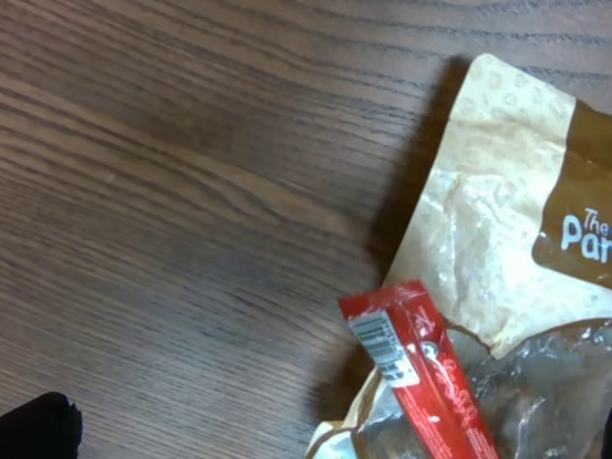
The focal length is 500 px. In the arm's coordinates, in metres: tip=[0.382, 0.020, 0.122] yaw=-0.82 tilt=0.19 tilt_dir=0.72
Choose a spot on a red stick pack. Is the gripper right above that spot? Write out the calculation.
Red stick pack: pixel (393, 319)
Where the gripper would land: (329, 247)
Offset right in the image ≈ 0.023 m
Offset up in the image ≈ -0.015 m
Image right, in the arm's axes = (cos(yaw), sin(yaw)) = (cos(-0.82), sin(-0.82)) = (0.682, -0.731)
Image up, in the arm's axes = (-sin(yaw), cos(yaw)) = (0.731, 0.682)
Move = offset right × image right + offset up × image up = 0.023 × (0.682, -0.731) + (-0.015) × (0.731, 0.682) = (0.005, -0.027) m
Goal = tip + move = (0.382, 0.020) + (0.005, -0.027) = (0.387, -0.007) m
Length of the move = √(0.005² + (-0.027)²) = 0.027 m
Lined up (within 0.02 m)? 0.027 ≥ 0.02, so no
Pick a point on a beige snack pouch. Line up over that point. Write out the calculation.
Beige snack pouch: pixel (591, 231)
Where the gripper would land: (329, 247)
Offset right in the image ≈ 0.101 m
Offset up in the image ≈ 0.013 m
Image right, in the arm's axes = (cos(yaw), sin(yaw)) = (cos(-0.82), sin(-0.82)) = (0.682, -0.731)
Image up, in the arm's axes = (-sin(yaw), cos(yaw)) = (0.731, 0.682)
Move = offset right × image right + offset up × image up = 0.101 × (0.682, -0.731) + 0.013 × (0.731, 0.682) = (0.078, -0.065) m
Goal = tip + move = (0.382, 0.020) + (0.078, -0.065) = (0.460, -0.045) m
Length of the move = √(0.078² + (-0.065)²) = 0.102 m
Lined up to begin with (within 0.02 m)? 0.102 ≥ 0.02, so no
